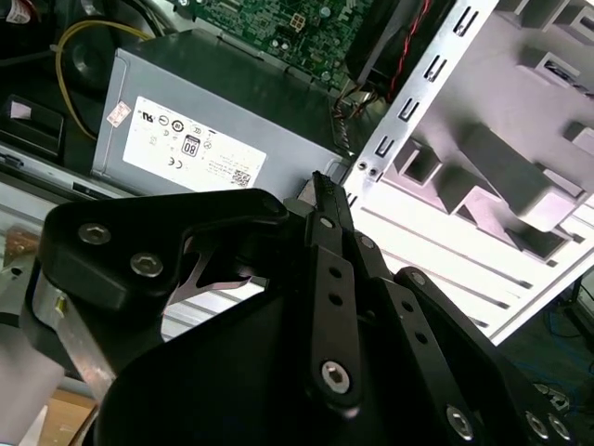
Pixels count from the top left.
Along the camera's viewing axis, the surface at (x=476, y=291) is 18.4 inches out.
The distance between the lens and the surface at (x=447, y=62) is 6.7 inches.
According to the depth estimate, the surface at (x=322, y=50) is 12.3 inches from the camera.
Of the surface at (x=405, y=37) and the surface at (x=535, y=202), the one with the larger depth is the surface at (x=535, y=202).
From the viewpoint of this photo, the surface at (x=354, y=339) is 2.9 inches away.
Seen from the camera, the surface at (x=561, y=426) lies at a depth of 3.1 inches.
